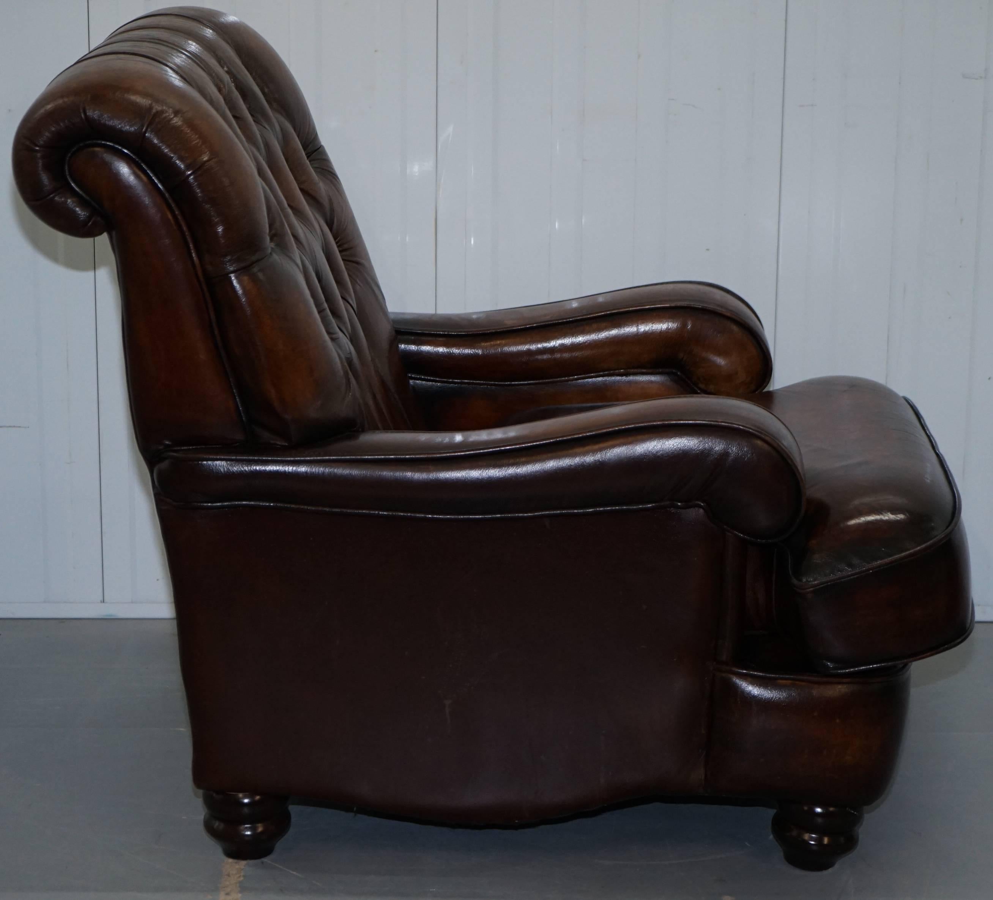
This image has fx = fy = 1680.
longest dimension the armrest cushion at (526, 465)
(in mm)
651 mm
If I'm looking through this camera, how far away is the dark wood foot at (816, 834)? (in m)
1.822 m
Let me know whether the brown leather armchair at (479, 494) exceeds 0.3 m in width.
Yes
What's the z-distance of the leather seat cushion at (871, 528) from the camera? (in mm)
1712 mm
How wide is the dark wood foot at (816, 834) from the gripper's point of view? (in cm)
9.3 cm
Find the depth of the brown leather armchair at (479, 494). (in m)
1.696 m
